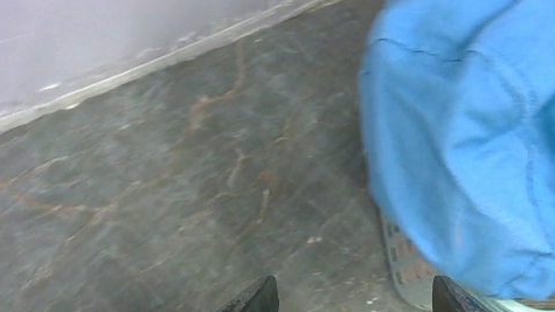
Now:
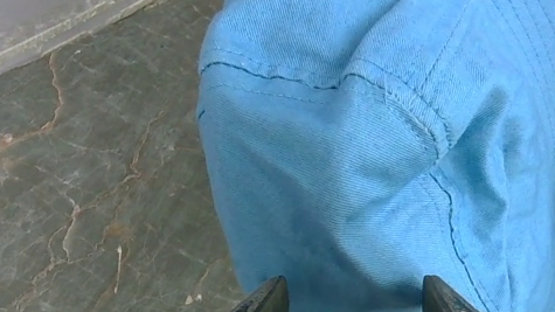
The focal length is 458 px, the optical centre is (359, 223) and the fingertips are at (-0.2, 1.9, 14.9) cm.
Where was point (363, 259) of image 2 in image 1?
[461, 178]
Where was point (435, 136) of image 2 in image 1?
[522, 97]
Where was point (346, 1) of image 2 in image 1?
[474, 5]
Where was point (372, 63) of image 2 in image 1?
[486, 45]
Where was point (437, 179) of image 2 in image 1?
[522, 138]
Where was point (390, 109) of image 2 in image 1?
[494, 75]
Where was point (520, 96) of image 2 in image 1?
out of view
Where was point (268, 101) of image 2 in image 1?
[413, 66]
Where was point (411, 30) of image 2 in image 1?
[517, 26]
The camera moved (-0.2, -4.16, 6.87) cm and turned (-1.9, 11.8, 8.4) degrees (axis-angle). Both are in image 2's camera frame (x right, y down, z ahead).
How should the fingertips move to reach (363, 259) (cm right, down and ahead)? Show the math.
Match in image 1: (461, 178)
Lens distortion: small
Without the rotation = (461, 178) rotated by (1.9, -11.8, -8.4) degrees = (357, 156)
Parallax in y = 156 − 259 = -103 px
Pixels from centre = 156 − 223 = -67 px
Depth = (focal length × move down − pixels from centre × move ahead) ÷ parallax = (458 × (-4.16) − (-67) × 6.87) ÷ (-103) = (-1905.28 − (-460.29)) ÷ (-103) = -1444.99 ÷ (-103) = 14.0 cm
Right of the camera = (x − centre x) × depth ÷ focal length = (363 − 359) × 14.0 ÷ 458 = 0.1 cm
Down from the camera = (y − centre y) × depth ÷ focal length = (259 − 223) × 14.0 ÷ 458 = 1.1 cm
From the fingertips = (right, down, depth) − fingertips = (0.1, 1.1, 14.0) − (-0.2, 1.9, 14.9) = (0.3, -0.8, -0.9) cm
Between the fingers? maybe
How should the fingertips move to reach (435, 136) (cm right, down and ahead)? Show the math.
Match in image 1: (522, 97)
Lens distortion: small
Without the rotation = (522, 97) rotated by (1.9, -11.8, -8.4) degrees = (403, 72)
Parallax in y = 72 − 136 = -64 px
Pixels from centre = 72 − 223 = -151 px
Depth = (focal length × move down − pixels from centre × move ahead) ÷ parallax = (458 × (-4.16) − (-151) × 6.87) ÷ (-64) = (-1905.28 − (-1037.37)) ÷ (-64) = -867.91 ÷ (-64) = 13.6 cm
Right of the camera = (x − centre x) × depth ÷ focal length = (435 − 359) × 13.6 ÷ 458 = 2.3 cm
Down from the camera = (y − centre y) × depth ÷ focal length = (136 − 223) × 13.6 ÷ 458 = -2.6 cm
From the fingertips = (right, down, depth) − fingertips = (2.3, -2.6, 13.6) − (-0.2, 1.9, 14.9) = (2.5, -4.5, -1.3) cm
Between the fingers? no
